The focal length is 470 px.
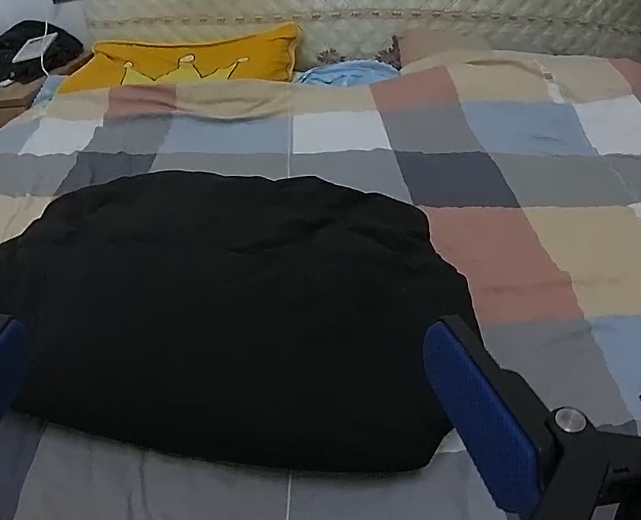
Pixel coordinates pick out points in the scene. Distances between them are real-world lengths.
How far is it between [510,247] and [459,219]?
0.092 m

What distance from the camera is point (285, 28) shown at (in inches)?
44.61

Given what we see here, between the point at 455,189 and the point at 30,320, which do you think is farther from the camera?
the point at 455,189

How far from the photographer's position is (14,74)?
3.953 feet

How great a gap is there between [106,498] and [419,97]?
0.895 m

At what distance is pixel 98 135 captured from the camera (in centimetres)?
90.1

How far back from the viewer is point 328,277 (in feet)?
1.316

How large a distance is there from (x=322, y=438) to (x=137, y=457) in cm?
18.1

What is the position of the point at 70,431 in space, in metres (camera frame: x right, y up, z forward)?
(-0.238, -0.184, 0.403)

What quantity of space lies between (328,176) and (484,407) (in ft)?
2.286

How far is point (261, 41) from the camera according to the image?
1.095 meters

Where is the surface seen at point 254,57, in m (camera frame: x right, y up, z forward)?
(-0.149, 0.483, 1.041)

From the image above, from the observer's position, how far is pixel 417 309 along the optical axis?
399mm

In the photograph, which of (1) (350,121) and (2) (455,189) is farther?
(1) (350,121)

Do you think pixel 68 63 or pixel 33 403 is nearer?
pixel 33 403

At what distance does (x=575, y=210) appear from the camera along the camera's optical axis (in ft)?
2.238

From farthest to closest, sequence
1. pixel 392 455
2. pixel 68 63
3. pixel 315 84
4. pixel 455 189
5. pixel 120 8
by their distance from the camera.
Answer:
pixel 68 63 > pixel 120 8 > pixel 315 84 > pixel 455 189 > pixel 392 455

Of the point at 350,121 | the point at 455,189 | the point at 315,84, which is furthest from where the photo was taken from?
the point at 315,84

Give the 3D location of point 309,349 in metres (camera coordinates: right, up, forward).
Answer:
(-0.007, -0.070, 0.364)

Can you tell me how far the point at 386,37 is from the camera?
1.155 m

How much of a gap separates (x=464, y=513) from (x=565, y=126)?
778 mm

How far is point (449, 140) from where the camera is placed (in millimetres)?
839

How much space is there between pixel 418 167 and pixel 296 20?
25.82 inches
